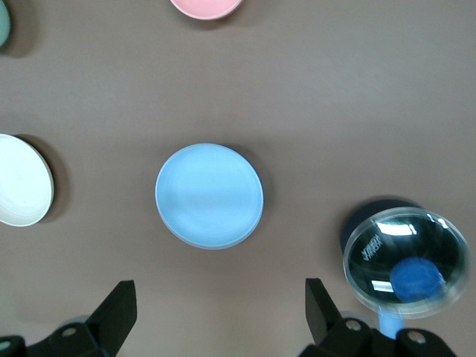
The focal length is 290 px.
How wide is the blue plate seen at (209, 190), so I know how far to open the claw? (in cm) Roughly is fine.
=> ~20 centimeters
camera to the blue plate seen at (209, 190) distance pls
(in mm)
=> ~540 millimeters
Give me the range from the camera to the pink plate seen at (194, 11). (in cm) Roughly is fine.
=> ~46 centimeters
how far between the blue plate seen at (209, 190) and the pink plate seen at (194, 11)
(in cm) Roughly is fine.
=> ~30 centimeters
